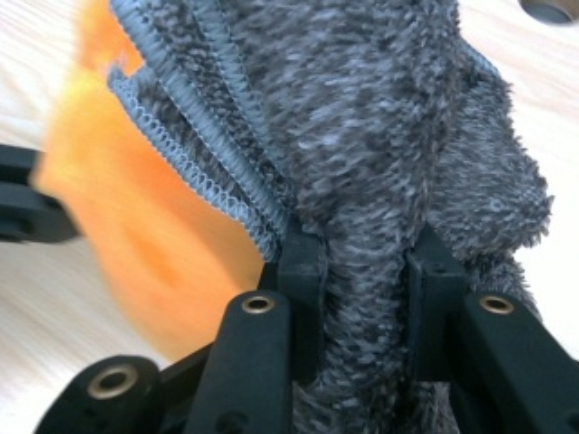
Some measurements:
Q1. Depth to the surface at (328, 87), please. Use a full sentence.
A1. The z-distance from the camera to the surface at (328, 87) is 8 cm.

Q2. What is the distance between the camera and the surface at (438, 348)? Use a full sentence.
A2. The estimated depth of the surface at (438, 348) from the camera is 8 cm.

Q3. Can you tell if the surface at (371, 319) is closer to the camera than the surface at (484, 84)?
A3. Yes

